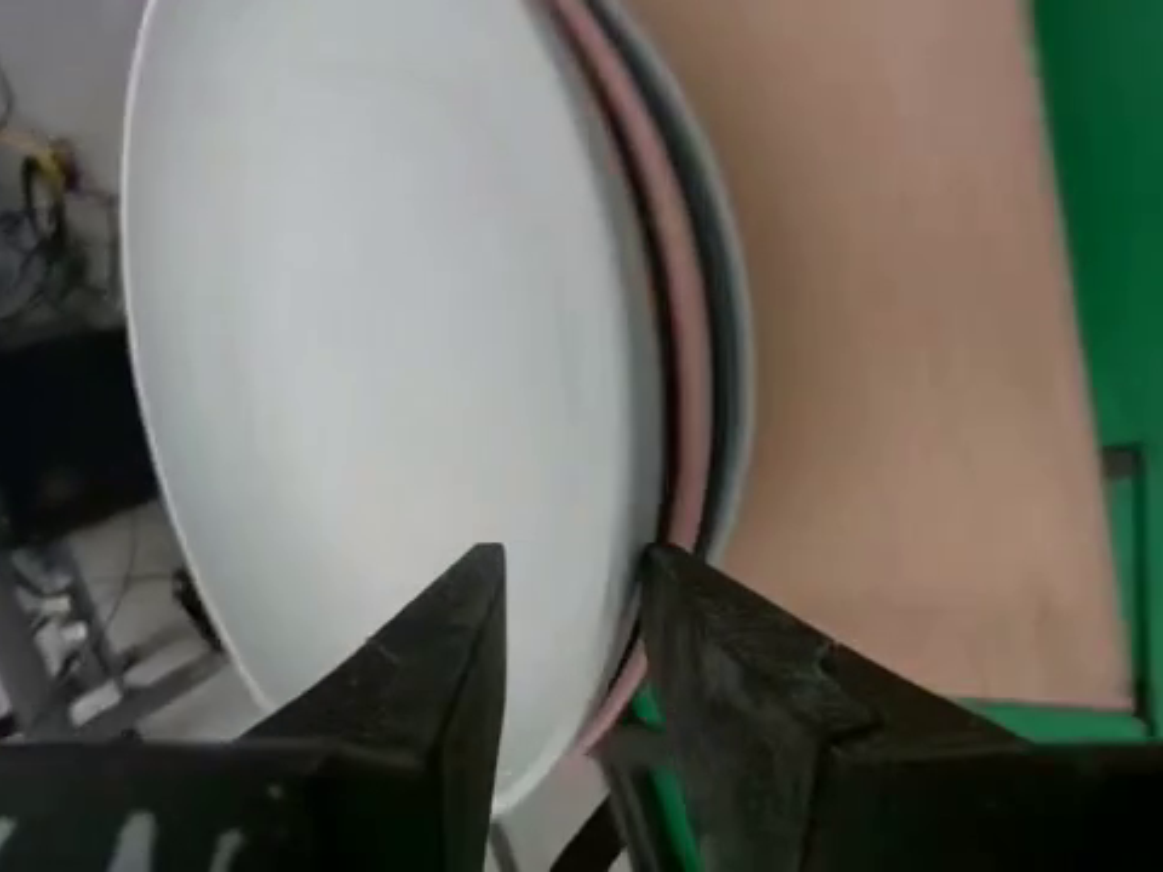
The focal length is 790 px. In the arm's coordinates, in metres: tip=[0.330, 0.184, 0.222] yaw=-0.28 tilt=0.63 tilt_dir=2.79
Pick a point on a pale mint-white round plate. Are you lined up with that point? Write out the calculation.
Pale mint-white round plate: pixel (381, 364)
Where the gripper would land if lowered vertically: (638, 545)
Offset right in the picture ≈ -0.092 m
Offset up in the picture ≈ 0.011 m
Picture right, in the arm's axes = (cos(yaw), sin(yaw)) = (cos(-0.28), sin(-0.28)) = (0.961, -0.276)
Picture up, in the arm's axes = (-sin(yaw), cos(yaw)) = (0.276, 0.961)
Move = offset right × picture right + offset up × picture up = -0.092 × (0.961, -0.276) + 0.011 × (0.276, 0.961) = (-0.085, 0.036) m
New position = tip + move = (0.330, 0.184) + (-0.085, 0.036) = (0.245, 0.220) m
Distance to move = √((-0.085)² + 0.036²) = 0.092 m
Lined up (within 0.02 m)? 0.092 ≥ 0.02, so no
